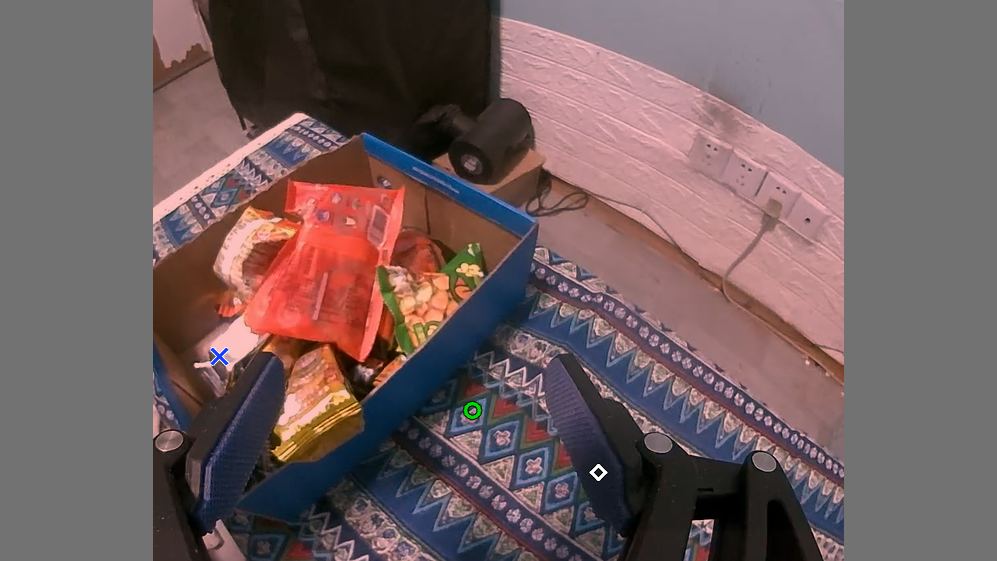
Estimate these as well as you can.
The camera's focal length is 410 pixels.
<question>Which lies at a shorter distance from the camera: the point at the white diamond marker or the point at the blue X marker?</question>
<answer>The point at the white diamond marker</answer>
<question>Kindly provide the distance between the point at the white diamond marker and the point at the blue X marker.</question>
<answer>32.5 centimeters</answer>
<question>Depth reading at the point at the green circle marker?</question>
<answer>33.5 centimeters</answer>
